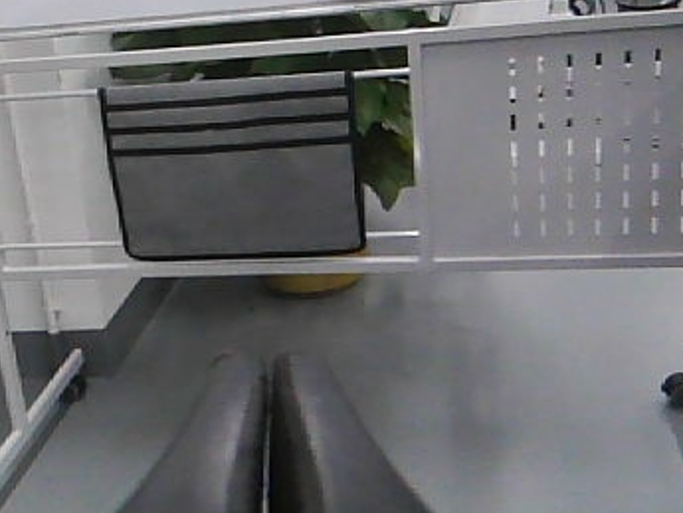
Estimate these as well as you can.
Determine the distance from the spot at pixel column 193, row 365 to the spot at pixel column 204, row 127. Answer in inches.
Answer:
About 31.9 inches apart.
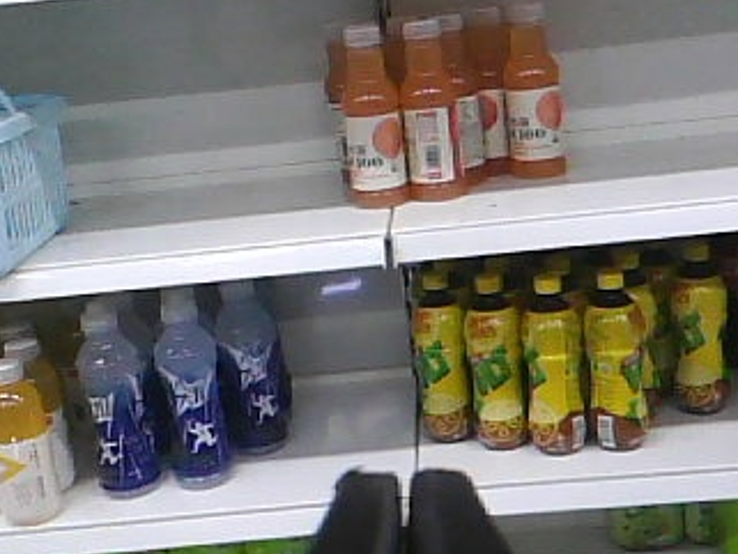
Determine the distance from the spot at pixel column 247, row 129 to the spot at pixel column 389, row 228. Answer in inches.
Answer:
About 14.9 inches apart.
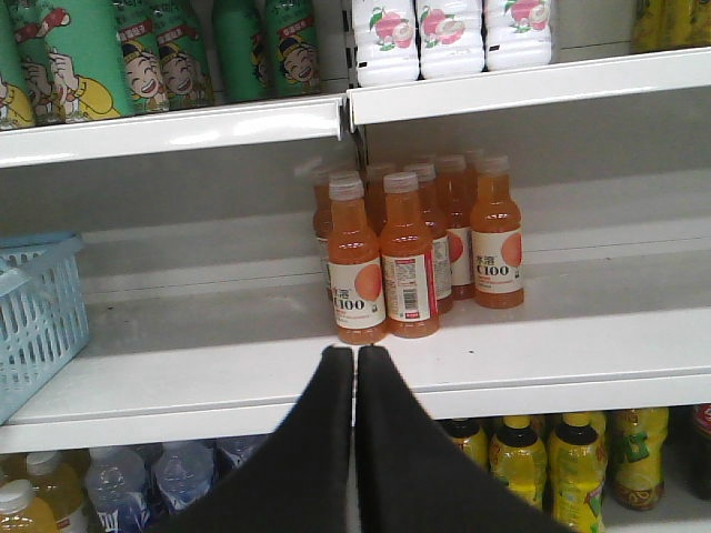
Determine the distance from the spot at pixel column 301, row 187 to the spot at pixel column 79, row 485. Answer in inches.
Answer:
About 20.3 inches apart.
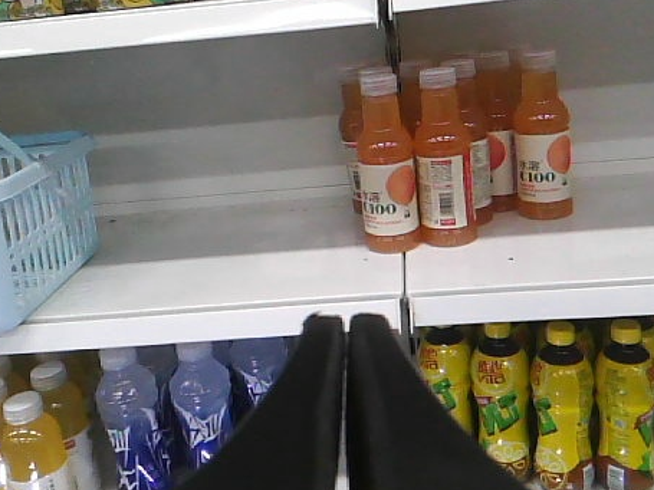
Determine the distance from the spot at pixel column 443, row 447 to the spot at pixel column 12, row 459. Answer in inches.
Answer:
About 33.4 inches apart.
